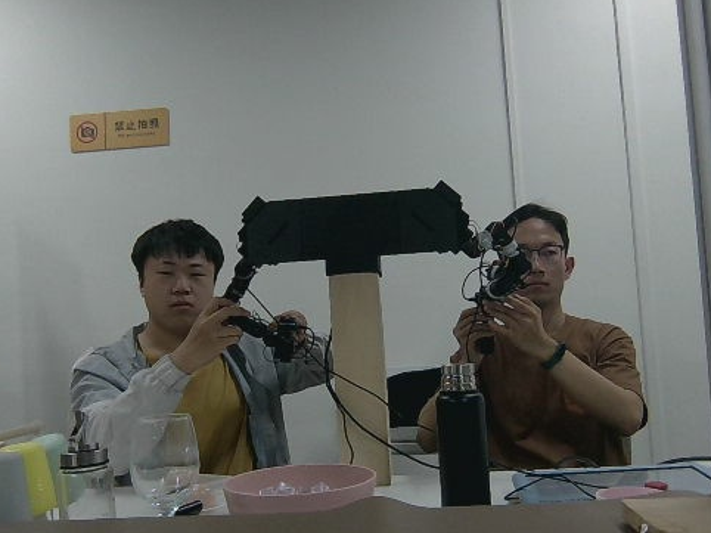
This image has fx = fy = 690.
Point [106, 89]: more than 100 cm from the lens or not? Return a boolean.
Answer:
true
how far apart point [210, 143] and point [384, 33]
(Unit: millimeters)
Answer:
795 mm
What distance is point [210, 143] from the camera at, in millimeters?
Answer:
2686 mm
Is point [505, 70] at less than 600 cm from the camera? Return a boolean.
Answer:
true
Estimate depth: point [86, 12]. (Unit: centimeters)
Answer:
278.2 cm
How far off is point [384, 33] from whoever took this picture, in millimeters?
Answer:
2695 mm
